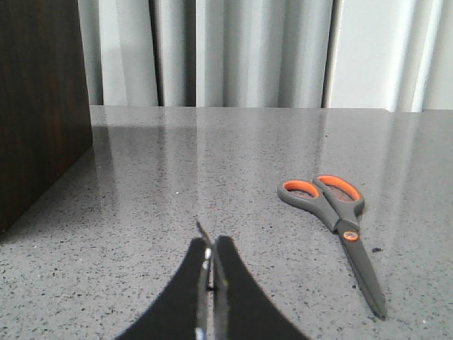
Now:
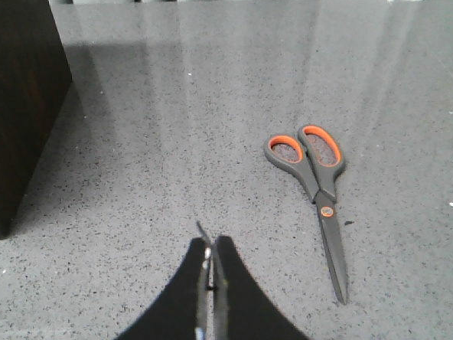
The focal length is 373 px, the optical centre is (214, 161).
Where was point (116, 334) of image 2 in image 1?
[97, 334]
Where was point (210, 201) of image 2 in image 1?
[219, 227]
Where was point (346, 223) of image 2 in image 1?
[374, 250]
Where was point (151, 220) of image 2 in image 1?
[154, 238]
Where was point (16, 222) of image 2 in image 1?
[7, 234]
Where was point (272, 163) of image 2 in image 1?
[286, 203]
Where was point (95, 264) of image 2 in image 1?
[85, 271]
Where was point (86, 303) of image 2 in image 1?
[67, 304]
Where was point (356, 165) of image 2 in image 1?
[378, 208]
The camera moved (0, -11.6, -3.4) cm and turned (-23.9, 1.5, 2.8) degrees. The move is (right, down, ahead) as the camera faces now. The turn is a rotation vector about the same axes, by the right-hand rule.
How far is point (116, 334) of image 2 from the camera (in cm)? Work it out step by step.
Match in image 1: (97, 334)
Lens distortion: small
Without the rotation = (97, 334) rotated by (23.9, -1.5, -2.8) degrees = (102, 173)
Shift in y = 173 - 334 = -161 px
Pixels from centre = 173 - 161 = 12 px
Depth = (focal length * move down - pixels from centre * move ahead) / shift = (373 * (-11.6) - 12 * (-3.4)) / (-161) = (-4326.8 - (-40.8)) / (-161) = -4286 / (-161) = 26.6 cm
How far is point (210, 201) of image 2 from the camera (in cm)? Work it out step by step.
Match in image 1: (219, 227)
Lens distortion: small
Without the rotation = (219, 227) rotated by (23.9, -1.5, -2.8) degrees = (208, 69)
Shift in y = 69 - 201 = -132 px
Pixels from centre = 69 - 161 = -92 px
Depth = (focal length * move down - pixels from centre * move ahead) / shift = (373 * (-11.6) - (-92) * (-3.4)) / (-132) = (-4326.8 - 312.8) / (-132) = -4639.6 / (-132) = 35.1 cm
